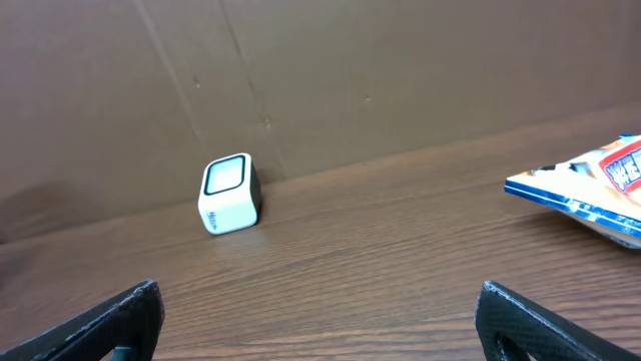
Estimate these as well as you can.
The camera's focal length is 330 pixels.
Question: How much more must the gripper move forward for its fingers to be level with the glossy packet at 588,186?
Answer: 19.4 cm

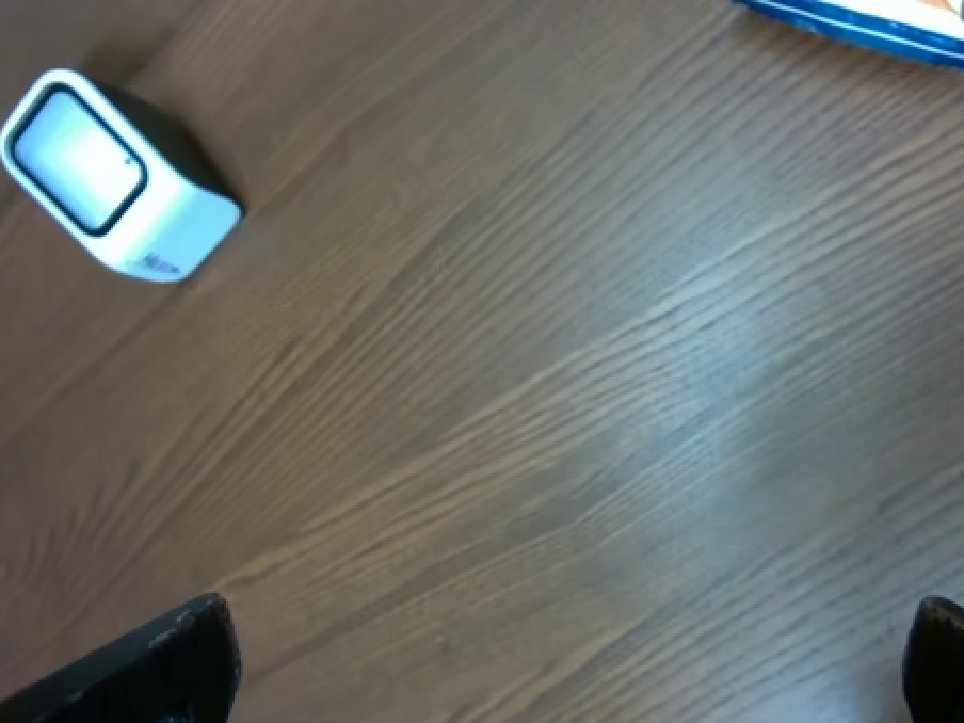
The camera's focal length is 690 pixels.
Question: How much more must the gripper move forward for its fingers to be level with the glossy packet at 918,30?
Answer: 29.5 cm

